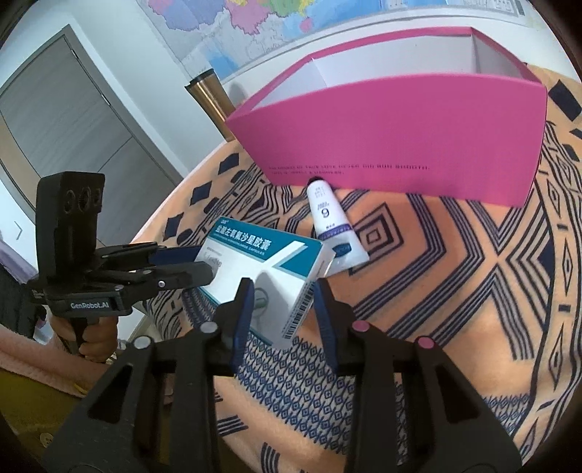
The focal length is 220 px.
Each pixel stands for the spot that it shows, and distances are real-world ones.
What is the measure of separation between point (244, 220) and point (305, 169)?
97 mm

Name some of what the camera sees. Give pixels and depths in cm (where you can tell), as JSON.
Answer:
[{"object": "pink box", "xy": [400, 146], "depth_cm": 14.1}, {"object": "tube", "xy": [333, 226], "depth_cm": 17.7}, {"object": "grey door", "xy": [73, 120]}]

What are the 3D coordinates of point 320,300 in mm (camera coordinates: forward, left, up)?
(99, -18, -33)

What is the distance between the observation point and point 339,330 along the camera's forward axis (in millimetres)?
76

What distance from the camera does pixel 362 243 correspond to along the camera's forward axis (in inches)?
6.64

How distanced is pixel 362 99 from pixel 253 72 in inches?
19.63

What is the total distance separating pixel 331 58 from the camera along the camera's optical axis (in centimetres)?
29.5

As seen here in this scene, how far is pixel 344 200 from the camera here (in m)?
0.209

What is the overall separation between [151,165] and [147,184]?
124 millimetres

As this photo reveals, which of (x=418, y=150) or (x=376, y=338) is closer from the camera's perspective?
(x=376, y=338)

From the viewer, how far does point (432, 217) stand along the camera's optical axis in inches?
5.83

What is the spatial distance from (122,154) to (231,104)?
41.47 inches

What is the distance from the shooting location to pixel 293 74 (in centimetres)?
28.8

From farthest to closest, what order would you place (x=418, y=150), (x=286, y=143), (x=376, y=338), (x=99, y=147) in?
(x=99, y=147) > (x=286, y=143) > (x=418, y=150) > (x=376, y=338)

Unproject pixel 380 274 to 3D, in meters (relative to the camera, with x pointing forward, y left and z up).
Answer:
(0.145, -0.069, -0.032)

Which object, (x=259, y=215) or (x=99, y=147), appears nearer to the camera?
(x=259, y=215)

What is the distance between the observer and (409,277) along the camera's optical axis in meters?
0.131

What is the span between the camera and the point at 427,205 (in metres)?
0.158
